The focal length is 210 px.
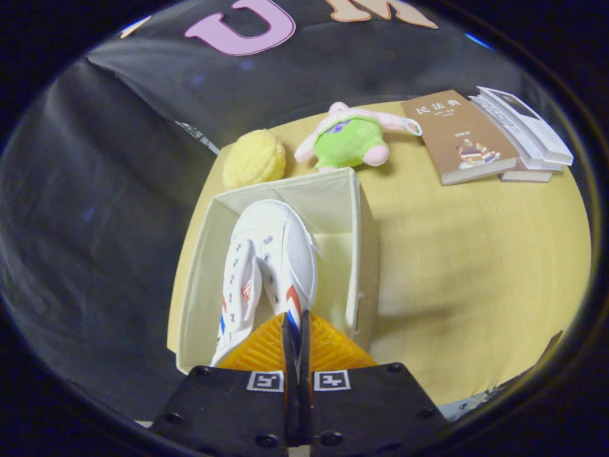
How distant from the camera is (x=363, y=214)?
0.601ft

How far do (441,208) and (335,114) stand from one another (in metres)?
0.269

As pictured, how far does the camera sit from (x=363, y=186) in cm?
37.3

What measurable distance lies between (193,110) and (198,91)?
0.317 feet

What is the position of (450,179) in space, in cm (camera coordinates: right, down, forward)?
(24.9, -9.9, 28.2)

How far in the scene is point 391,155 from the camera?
0.375 m

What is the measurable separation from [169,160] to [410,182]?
0.782 m

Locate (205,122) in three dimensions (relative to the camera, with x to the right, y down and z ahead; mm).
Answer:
(-381, -479, 647)

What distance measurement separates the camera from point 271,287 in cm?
14.6

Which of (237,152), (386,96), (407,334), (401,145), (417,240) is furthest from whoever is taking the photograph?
(386,96)

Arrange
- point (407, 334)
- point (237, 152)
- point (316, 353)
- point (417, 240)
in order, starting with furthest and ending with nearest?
point (237, 152) → point (417, 240) → point (407, 334) → point (316, 353)

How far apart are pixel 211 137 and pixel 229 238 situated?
693 millimetres

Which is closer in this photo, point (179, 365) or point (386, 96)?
point (179, 365)

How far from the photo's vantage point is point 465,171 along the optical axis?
0.826 ft

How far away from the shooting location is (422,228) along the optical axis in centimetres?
29.8

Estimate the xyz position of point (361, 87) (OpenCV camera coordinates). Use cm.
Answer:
(18.9, -52.8, 50.9)

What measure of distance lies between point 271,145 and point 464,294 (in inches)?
19.09

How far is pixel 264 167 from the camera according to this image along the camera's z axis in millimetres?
407

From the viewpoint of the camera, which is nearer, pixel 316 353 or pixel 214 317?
pixel 316 353

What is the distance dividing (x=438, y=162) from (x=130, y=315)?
0.907 metres

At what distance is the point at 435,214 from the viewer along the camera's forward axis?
0.295 meters

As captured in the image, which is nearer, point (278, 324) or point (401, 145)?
point (278, 324)

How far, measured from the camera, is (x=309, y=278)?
14.1cm
